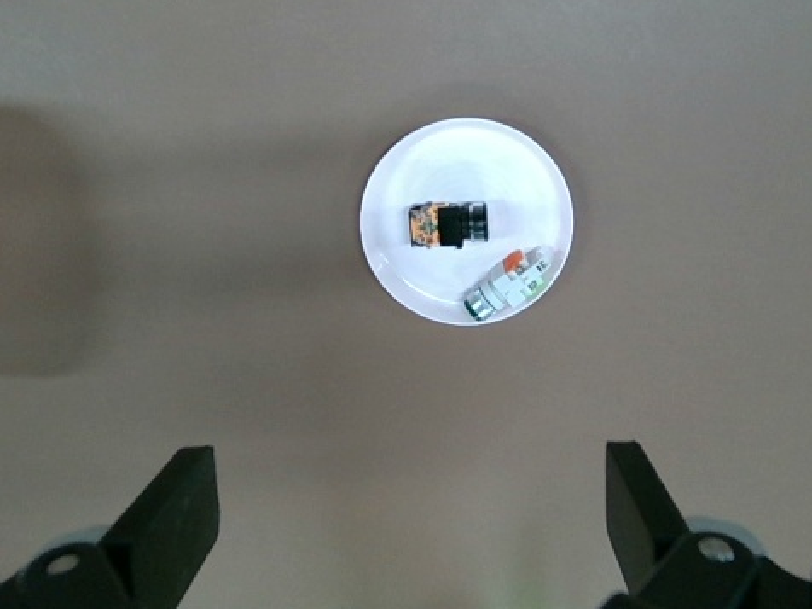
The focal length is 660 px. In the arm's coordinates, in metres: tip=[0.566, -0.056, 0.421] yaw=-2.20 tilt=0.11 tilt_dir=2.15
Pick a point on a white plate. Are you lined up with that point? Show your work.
White plate: pixel (456, 161)
Going straight down, the gripper lands at: (455, 180)
Offset right in the picture: about 0.000 m
Offset up in the picture: about 0.016 m
Picture right, in the arm's axes = (cos(yaw), sin(yaw)) = (cos(-2.20), sin(-2.20)) = (-0.589, -0.808)
Picture up, in the arm's axes = (-sin(yaw), cos(yaw)) = (0.808, -0.589)
Move = offset right * picture right + offset up * picture up = 0.000 * (-0.589, -0.808) + 0.016 * (0.808, -0.589) = (0.013, -0.009) m
Target = tip + move = (0.566, -0.056) + (0.013, -0.009) = (0.579, -0.065) m
Length of the move = sqrt(0.013^2 + (-0.009)^2) = 0.016 m
Lined up (within 0.02 m)? 0.016 < 0.02, so yes
